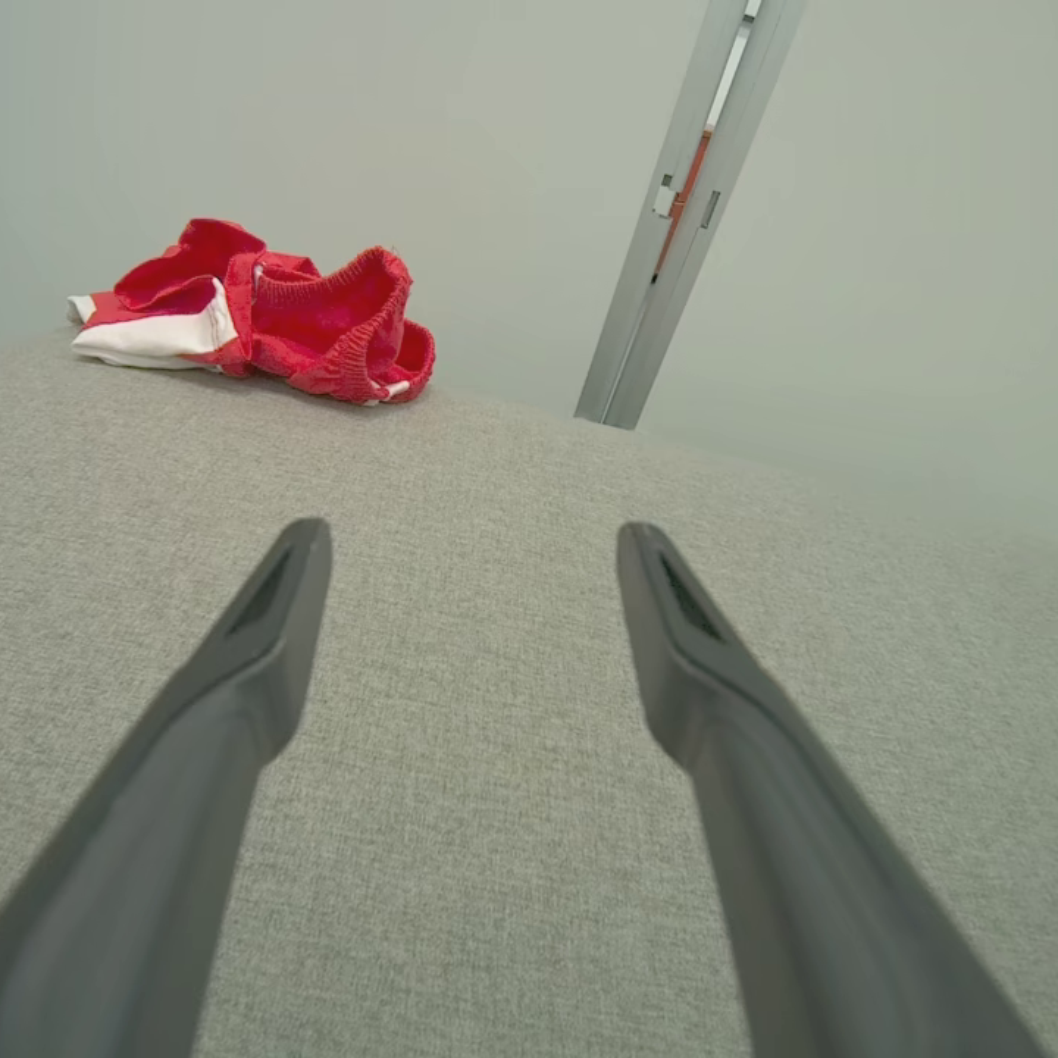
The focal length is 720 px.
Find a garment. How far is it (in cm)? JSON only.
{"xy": [225, 306], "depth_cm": 39.4}
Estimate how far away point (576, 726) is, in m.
0.247
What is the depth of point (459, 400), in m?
0.474
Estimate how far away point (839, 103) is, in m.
0.637
